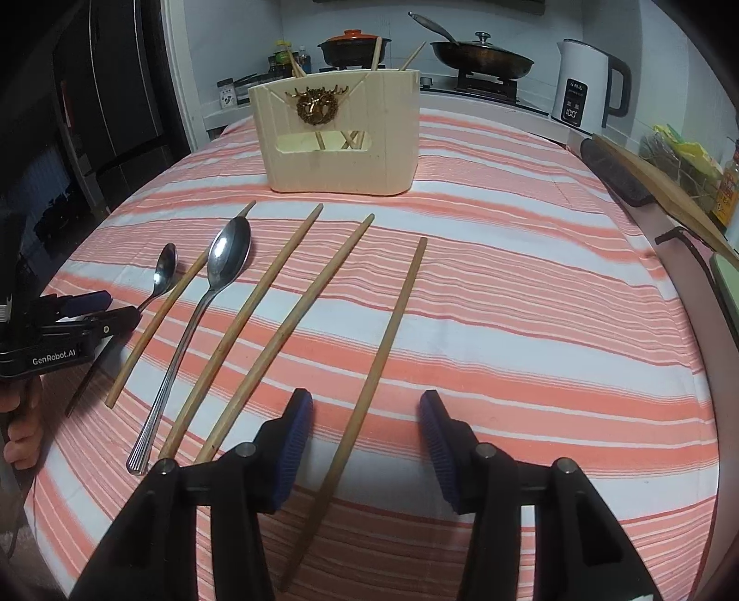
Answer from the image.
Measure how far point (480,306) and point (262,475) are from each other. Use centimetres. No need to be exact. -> 15 centimetres
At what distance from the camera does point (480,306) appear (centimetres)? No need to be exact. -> 17 centimetres
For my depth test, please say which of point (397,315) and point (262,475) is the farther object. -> point (397,315)
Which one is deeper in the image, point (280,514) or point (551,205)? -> point (551,205)
